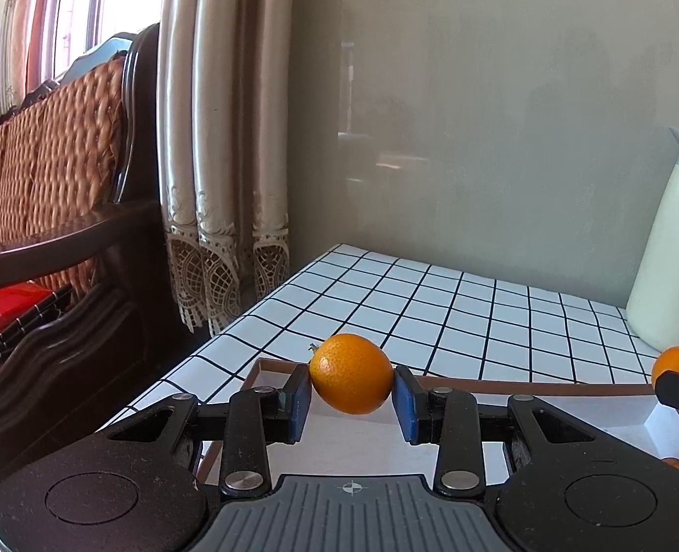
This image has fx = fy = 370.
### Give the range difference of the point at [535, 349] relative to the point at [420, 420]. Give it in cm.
23.5 cm

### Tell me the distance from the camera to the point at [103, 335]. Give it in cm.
53.9 cm

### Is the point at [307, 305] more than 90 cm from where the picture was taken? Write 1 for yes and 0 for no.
0

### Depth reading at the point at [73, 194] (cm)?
58.2 cm

